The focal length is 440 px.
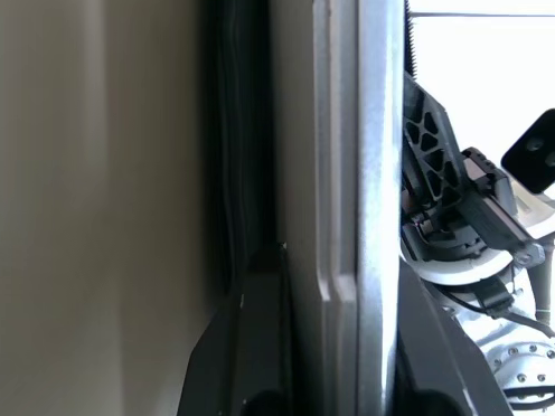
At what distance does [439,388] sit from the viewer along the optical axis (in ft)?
0.191

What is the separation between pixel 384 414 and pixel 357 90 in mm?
45

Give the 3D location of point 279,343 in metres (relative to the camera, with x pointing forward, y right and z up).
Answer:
(0.065, 0.000, -0.020)

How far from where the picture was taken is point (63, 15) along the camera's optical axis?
0.079 meters

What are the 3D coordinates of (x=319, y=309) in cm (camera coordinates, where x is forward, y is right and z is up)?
(6.0, 0.6, -1.4)

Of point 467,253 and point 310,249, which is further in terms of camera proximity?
point 467,253

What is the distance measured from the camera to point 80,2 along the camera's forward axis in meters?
0.082

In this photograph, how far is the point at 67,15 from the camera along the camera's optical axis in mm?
80

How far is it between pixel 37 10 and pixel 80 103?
0.017 meters

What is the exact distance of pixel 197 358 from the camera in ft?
0.216

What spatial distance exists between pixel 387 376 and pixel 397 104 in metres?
0.037

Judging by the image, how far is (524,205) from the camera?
24.6cm

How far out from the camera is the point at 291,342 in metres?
0.073

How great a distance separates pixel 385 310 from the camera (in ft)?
0.193

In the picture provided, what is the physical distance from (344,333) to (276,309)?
0.049 ft

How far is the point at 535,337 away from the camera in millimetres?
283

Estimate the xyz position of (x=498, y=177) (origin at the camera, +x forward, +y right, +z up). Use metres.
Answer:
(0.236, 0.119, 0.017)

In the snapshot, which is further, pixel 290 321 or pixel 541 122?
pixel 541 122
